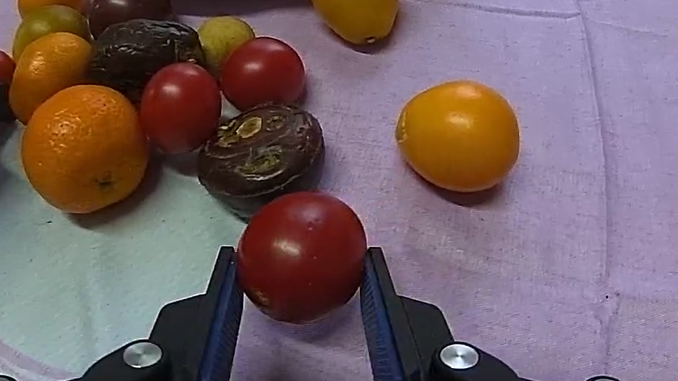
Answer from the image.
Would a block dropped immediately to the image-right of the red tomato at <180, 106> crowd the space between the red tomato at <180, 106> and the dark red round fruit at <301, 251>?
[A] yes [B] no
A
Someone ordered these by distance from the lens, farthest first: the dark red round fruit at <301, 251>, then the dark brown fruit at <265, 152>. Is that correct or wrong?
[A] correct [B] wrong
B
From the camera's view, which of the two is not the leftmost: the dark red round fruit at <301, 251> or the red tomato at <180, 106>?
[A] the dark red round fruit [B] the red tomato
A
